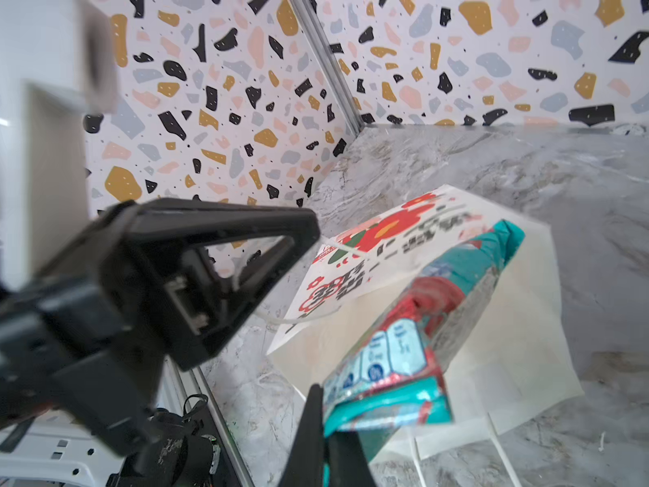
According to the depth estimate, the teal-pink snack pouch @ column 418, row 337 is 0.07 m from the camera.
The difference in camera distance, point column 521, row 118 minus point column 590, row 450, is 0.27 m.
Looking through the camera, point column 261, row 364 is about 0.50 m away.
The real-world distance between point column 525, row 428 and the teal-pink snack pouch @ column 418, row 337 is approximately 0.32 m.
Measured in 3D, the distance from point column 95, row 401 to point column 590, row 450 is 0.39 m.
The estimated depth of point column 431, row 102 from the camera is 0.62 m.
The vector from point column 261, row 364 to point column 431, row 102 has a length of 0.64 m.
